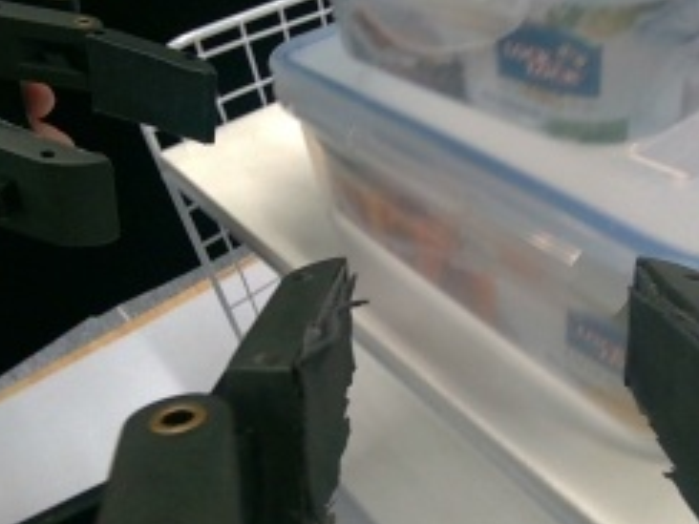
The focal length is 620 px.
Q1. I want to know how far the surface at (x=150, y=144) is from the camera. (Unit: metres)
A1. 0.35 meters

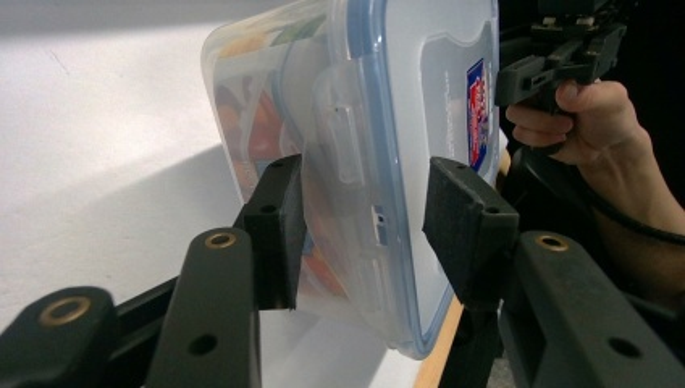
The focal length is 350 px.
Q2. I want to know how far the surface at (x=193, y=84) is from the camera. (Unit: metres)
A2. 0.18 meters

